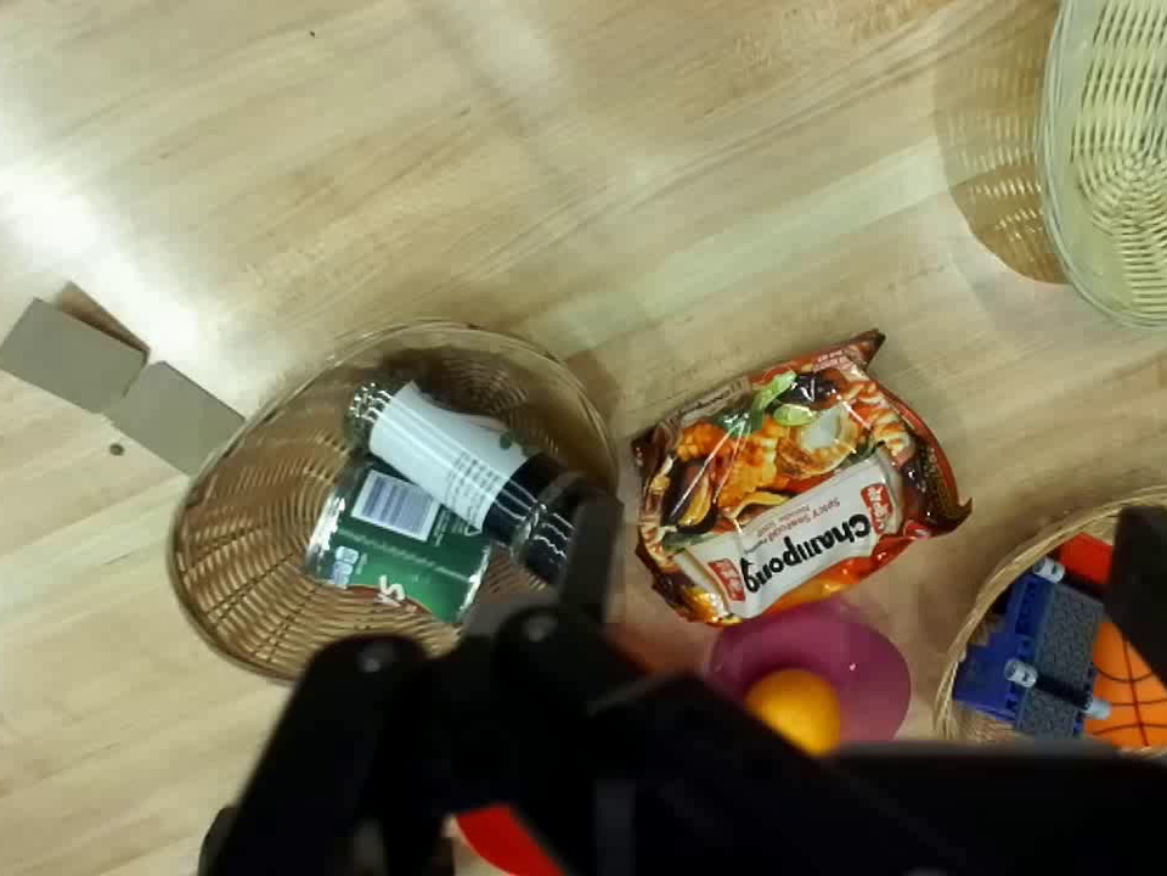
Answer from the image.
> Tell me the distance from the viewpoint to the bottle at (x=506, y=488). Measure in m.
Its depth is about 0.38 m.
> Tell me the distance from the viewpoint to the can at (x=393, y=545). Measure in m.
Its depth is about 0.40 m.
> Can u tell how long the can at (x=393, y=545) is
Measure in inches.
Looks like 3 in.
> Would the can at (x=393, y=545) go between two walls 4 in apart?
yes
